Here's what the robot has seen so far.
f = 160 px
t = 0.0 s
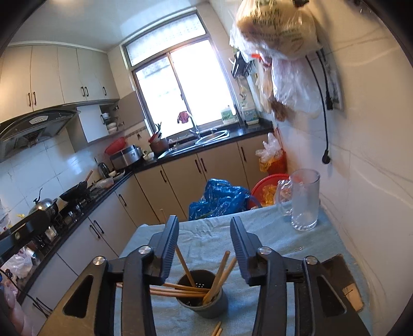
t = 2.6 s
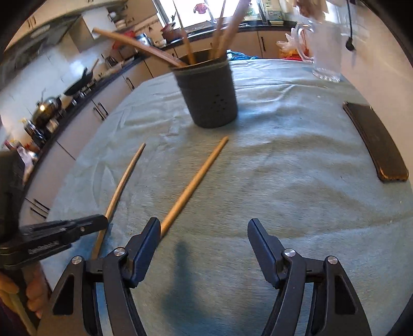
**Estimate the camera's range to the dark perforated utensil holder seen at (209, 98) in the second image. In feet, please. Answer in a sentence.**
I'd say 0.6 ft.

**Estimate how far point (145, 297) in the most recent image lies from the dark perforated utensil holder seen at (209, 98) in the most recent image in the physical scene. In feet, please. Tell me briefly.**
Looks like 0.8 ft.

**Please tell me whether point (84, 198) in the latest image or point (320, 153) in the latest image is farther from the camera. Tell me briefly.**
Point (84, 198) in the latest image, I'd say.

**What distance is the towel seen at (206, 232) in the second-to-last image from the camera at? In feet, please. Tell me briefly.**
1.6 ft or so.

